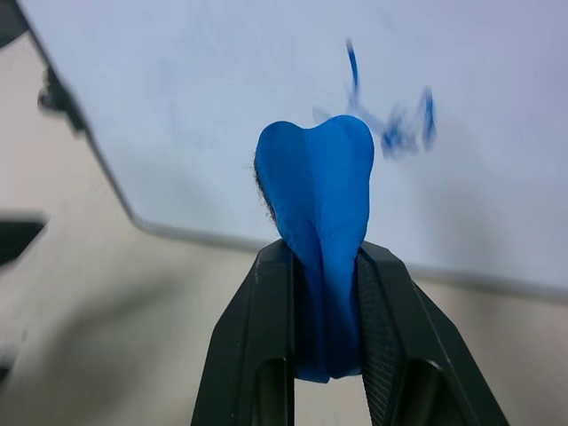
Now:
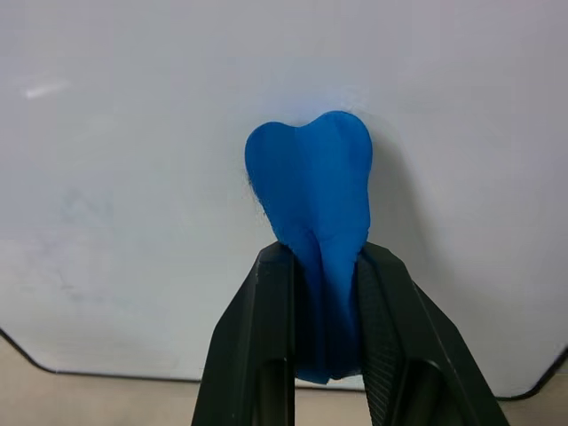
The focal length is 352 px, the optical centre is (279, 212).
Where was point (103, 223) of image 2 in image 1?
[229, 45]
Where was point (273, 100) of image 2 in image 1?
out of view
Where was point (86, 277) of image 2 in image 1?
[199, 112]
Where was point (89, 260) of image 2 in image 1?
[206, 91]
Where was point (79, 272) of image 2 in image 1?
[193, 107]
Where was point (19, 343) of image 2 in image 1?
[122, 192]
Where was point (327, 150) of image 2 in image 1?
moved
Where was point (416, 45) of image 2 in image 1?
out of view
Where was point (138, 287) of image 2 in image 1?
[243, 126]
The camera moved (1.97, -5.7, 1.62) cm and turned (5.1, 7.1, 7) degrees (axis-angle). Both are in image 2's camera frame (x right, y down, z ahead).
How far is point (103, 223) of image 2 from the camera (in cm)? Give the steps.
In image 1: (229, 45)
Lens distortion: small
With the camera's turn undone = (229, 45) rotated by (-5.1, -7.1, -7) degrees = (168, 88)
Disparity in y = 88 − 223 = -135 px
Pixels from centre = 88 − 212 = -124 px
Depth = (focal length × move down − pixels from centre × move ahead) ÷ disparity = (352 × (-5.7) − (-124) × 1.62) ÷ (-135) = (-2006.4 − (-200.88)) ÷ (-135) = -1805.52 ÷ (-135) = 13.4 cm
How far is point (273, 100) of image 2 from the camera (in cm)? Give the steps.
In image 1: out of view, so can't triangulate
Depth by eye ≈ 9.8 cm
